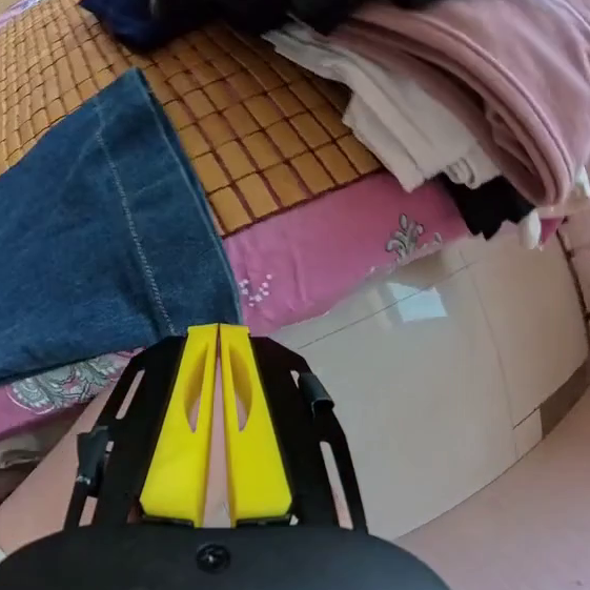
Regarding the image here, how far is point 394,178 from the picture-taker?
263 mm

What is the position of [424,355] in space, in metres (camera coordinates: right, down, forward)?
(0.388, 0.167, 0.839)

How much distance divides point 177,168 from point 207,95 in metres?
0.10

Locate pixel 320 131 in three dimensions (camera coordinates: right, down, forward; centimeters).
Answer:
(3.0, -15.2, 26.2)

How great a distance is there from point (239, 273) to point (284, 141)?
0.13 metres

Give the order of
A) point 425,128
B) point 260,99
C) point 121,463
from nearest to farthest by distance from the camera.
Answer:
point 121,463, point 425,128, point 260,99

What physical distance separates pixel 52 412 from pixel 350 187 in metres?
0.39

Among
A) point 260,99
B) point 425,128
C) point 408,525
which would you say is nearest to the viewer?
point 425,128

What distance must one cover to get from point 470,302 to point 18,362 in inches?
42.30

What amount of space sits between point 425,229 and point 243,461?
0.29 meters

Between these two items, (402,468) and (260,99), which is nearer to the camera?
(260,99)

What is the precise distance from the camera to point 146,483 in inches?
2.05

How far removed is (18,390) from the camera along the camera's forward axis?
0.22 metres

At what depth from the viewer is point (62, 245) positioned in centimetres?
22.6

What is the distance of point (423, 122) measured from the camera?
0.672ft

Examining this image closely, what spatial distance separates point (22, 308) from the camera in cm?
21.6

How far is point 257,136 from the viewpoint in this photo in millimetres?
259

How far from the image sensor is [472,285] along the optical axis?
2.892ft

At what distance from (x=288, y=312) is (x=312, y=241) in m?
0.07

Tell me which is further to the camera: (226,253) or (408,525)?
(408,525)

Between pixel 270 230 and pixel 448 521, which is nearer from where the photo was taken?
pixel 270 230

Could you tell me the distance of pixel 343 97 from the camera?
0.895 feet

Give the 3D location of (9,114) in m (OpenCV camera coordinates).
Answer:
(-0.398, -0.299, 0.258)
